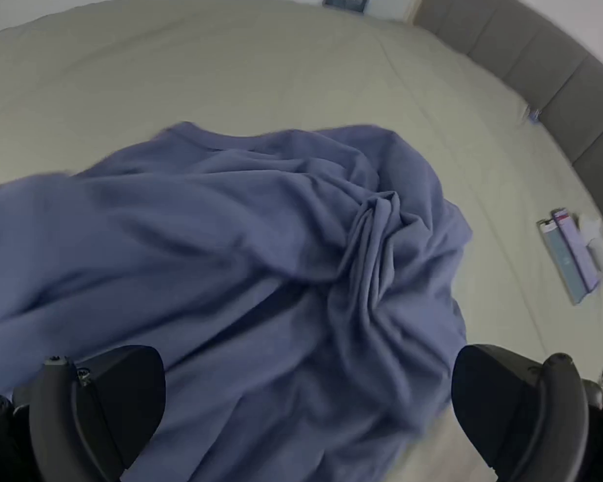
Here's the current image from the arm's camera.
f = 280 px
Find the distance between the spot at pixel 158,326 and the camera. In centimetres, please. 15.6 centimetres
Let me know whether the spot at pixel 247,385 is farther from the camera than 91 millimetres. yes
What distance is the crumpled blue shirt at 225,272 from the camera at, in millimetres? 182 millimetres
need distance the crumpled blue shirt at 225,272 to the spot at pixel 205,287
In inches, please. 0.7 inches
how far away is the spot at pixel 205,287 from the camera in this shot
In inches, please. 6.8 inches
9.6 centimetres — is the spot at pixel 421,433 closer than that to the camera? no
